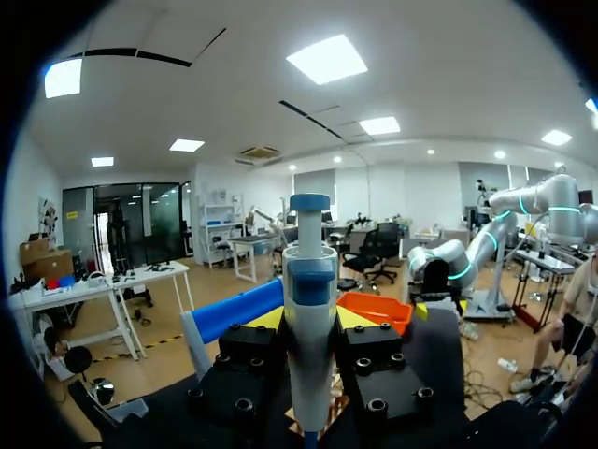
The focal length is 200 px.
depth to the spot at (397, 144) (feet): 11.3
the spot at (144, 222) depth value (feet): 13.3
3D dist the spot at (397, 144) to the spot at (470, 208) (feet): 8.8
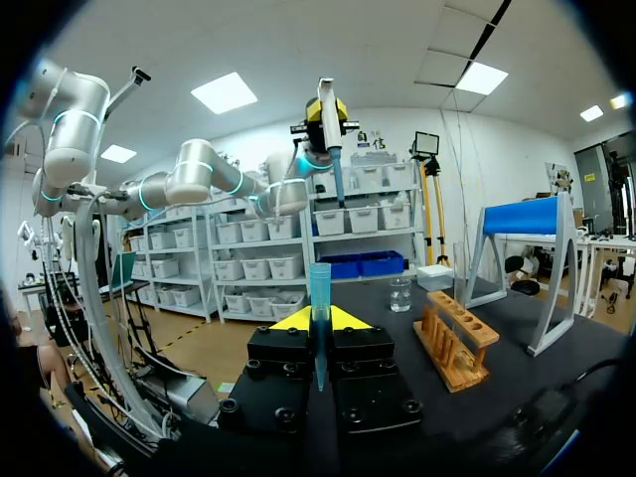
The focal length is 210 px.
depth to the spot at (193, 349) (feet): 4.9
the spot at (247, 67) depth value (feet): 4.9
3D dist the spot at (149, 292) to the spot at (349, 171) (feet): 11.7
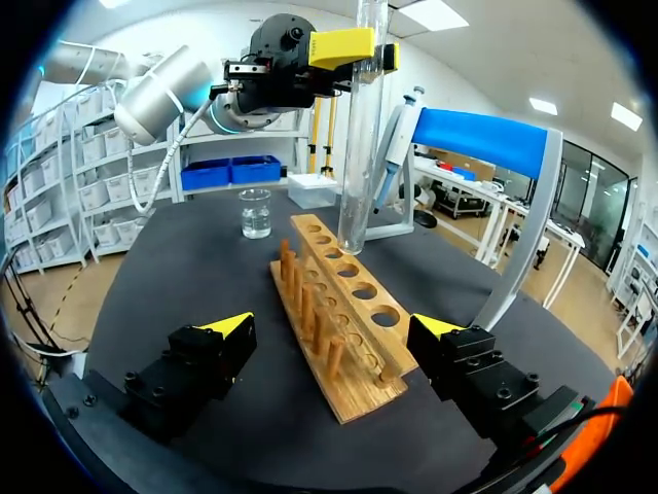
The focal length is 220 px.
depth to the pipette @ (396, 144) (feet): 1.0
the spot at (361, 268) depth value (feet): 0.6
3D dist the pipette @ (396, 144) to the spot at (227, 214) (feet): 1.4
